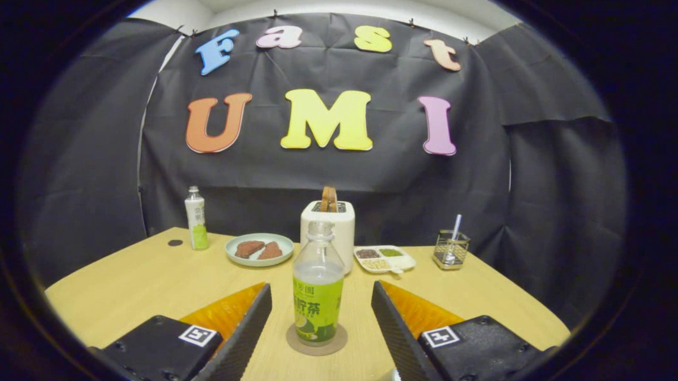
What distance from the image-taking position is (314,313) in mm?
204

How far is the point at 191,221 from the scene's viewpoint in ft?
1.563

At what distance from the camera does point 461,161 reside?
30.15 inches

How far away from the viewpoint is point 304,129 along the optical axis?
0.744 metres

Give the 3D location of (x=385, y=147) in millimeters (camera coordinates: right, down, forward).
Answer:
(179, -188, 755)

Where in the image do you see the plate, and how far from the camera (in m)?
(259, 251), 0.541 m

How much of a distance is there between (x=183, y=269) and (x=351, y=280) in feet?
1.356

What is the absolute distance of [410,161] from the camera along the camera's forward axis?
2.479ft

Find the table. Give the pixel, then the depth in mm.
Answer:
(166,290), 250 mm

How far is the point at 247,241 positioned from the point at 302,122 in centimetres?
53.0

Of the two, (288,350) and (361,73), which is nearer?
(288,350)

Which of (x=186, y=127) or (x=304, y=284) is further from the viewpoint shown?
(x=186, y=127)

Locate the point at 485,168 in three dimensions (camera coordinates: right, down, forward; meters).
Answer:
(0.678, -0.132, 0.765)

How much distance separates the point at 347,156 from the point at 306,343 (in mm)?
676

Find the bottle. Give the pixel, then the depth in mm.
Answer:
[318, 283], 202 mm

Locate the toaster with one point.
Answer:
(330, 226)

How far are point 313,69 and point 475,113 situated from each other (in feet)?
2.573

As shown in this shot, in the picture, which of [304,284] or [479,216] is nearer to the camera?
[304,284]

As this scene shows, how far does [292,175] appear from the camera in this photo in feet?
2.420

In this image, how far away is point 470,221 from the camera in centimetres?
77.4

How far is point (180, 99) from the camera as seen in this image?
65.2cm

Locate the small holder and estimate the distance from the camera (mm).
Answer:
[450, 250], 482 mm
